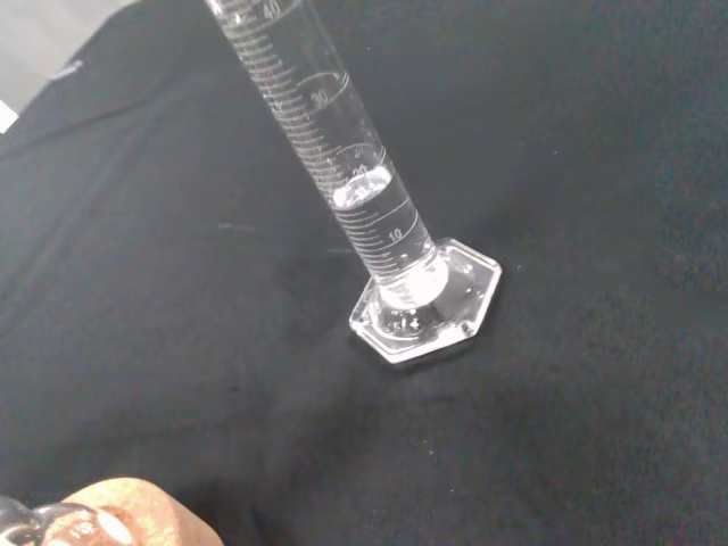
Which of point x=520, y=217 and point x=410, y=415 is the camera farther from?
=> Point x=520, y=217.
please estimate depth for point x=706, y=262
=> 231 mm.
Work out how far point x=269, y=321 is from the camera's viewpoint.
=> 310 mm.
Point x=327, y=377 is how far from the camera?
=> 269 mm.
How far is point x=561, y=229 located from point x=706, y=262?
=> 56 mm.
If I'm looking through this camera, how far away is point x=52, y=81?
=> 786 mm.
